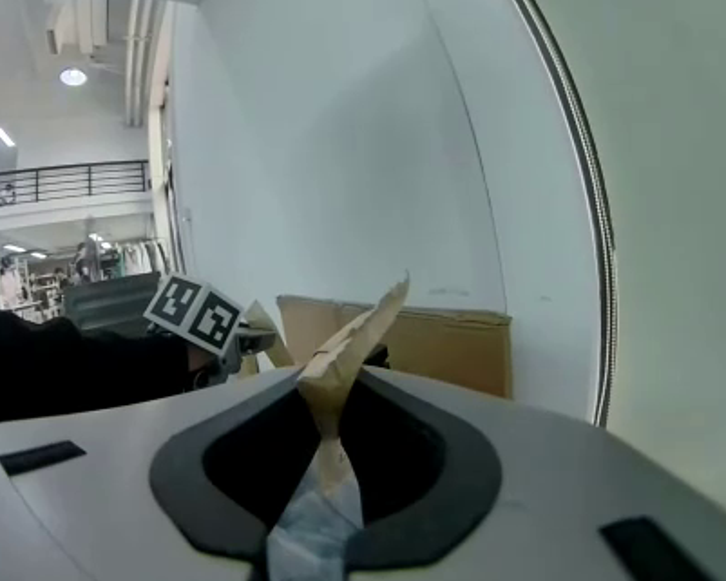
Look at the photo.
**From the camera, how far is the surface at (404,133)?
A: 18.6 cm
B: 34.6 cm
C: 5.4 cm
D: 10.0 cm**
B

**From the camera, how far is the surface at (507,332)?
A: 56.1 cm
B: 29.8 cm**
B

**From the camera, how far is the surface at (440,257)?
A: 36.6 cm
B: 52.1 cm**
A

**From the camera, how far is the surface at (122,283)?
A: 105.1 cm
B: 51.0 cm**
A

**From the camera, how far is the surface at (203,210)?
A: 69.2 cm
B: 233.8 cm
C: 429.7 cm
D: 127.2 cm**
D

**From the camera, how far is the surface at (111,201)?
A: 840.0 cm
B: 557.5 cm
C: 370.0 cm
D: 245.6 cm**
C

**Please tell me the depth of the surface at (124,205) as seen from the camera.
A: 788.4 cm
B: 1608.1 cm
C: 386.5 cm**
C

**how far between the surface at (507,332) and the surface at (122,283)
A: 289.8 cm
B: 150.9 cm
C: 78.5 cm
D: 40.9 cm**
B

